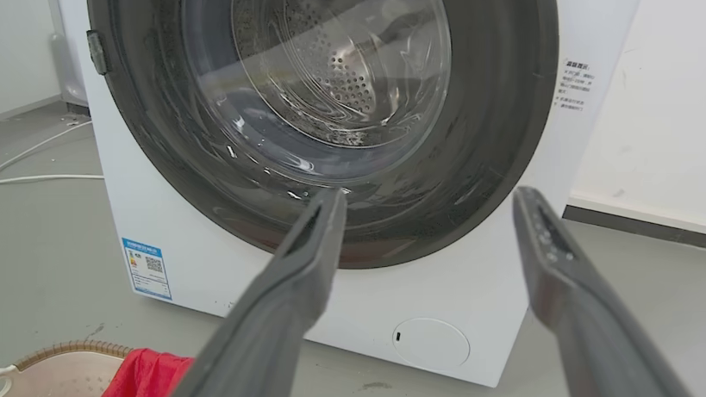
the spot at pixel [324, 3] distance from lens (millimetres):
458
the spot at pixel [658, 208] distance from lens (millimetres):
965
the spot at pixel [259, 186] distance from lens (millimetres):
538
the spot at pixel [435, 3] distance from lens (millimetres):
379
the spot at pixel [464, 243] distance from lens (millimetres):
512
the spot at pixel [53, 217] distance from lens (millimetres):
1005
